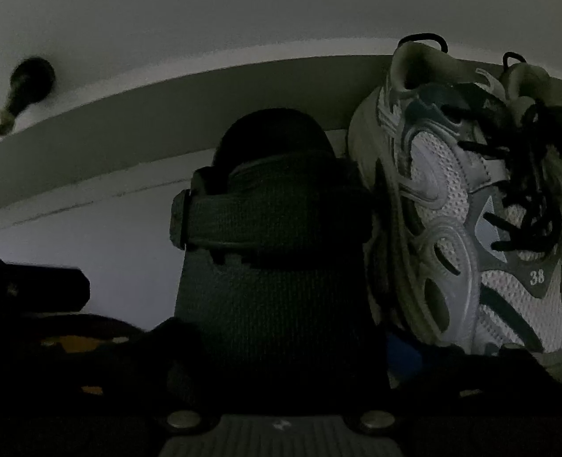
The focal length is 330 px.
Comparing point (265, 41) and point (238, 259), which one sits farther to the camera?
point (265, 41)

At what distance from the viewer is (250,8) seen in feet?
0.552

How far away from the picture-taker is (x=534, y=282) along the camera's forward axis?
0.130 metres

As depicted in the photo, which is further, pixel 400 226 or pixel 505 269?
pixel 400 226

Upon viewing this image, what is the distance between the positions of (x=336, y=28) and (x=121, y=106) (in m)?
0.154

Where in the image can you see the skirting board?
(154,118)

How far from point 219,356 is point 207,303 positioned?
0.72 inches

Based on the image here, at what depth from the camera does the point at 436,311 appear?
16.1 centimetres

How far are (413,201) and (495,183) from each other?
51mm

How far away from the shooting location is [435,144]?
164 mm

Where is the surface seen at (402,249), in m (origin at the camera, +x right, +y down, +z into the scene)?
(0.071, 0.012, 0.184)

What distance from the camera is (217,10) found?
165 millimetres

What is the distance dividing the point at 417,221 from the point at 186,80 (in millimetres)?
169

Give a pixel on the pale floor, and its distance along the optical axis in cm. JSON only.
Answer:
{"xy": [109, 256], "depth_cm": 25.7}

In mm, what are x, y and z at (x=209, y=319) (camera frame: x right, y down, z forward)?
(-24, 30, 104)

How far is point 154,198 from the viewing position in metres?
0.268

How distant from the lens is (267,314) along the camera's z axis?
9.8 cm

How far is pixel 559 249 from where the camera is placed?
133 millimetres
